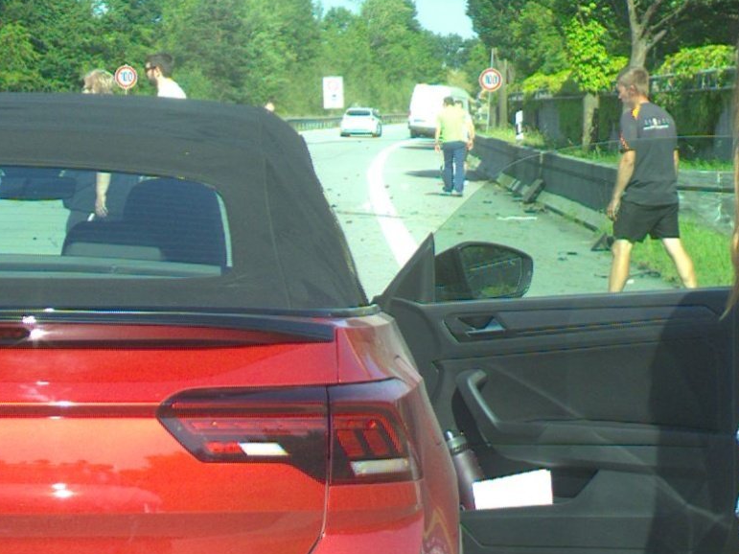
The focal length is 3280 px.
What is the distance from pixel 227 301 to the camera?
5303 mm

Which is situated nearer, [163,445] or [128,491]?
[163,445]

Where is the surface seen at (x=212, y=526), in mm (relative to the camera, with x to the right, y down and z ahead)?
(-245, 385, 5122)

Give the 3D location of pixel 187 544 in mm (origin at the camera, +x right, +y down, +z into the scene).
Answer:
(-280, 410, 5076)

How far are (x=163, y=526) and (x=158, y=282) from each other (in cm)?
40

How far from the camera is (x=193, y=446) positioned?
5151 mm

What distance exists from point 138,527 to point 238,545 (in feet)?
0.52

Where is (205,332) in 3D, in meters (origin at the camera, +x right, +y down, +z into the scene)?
(-0.27, 0.09, 5.33)

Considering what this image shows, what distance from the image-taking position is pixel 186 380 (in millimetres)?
5117

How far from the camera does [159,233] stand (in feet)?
17.1

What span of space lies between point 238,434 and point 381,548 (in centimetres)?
29

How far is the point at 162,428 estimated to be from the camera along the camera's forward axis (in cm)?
510

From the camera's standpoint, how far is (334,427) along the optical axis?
16.9 ft

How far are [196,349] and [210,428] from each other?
135mm

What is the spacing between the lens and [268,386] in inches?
205

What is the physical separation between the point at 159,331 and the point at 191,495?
269 mm

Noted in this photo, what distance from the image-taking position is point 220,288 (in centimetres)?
522

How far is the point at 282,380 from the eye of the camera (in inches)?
205

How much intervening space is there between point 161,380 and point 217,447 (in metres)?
0.14
